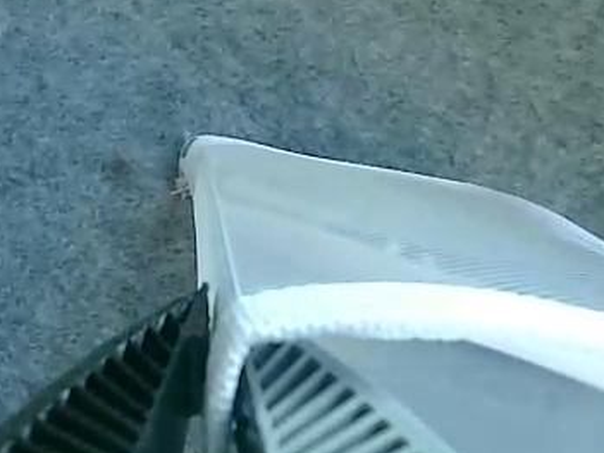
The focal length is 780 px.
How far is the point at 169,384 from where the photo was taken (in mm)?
114

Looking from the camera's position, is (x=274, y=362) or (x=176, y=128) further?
(x=176, y=128)

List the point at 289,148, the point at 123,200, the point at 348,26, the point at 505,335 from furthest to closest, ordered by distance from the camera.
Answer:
the point at 348,26, the point at 289,148, the point at 123,200, the point at 505,335

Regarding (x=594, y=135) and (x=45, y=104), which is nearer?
(x=45, y=104)

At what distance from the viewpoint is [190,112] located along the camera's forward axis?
0.311 m

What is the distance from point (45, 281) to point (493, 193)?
0.167m

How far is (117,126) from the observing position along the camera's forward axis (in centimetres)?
30.3

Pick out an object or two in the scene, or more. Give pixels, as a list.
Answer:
- white mesh pouch (460, 242)

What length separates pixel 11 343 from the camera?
10.45 inches

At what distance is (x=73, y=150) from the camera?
295mm

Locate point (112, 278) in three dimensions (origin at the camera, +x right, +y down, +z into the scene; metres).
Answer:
(-0.069, 0.019, 0.281)

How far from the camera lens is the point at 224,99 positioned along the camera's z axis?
317 millimetres

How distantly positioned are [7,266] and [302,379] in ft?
0.644

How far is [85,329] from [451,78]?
0.616ft

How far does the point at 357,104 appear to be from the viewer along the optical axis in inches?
12.94

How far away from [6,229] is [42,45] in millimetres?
80

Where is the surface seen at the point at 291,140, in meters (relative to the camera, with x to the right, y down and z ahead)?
(-0.004, -0.035, 0.317)

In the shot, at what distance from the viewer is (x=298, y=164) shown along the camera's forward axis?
11.14 inches
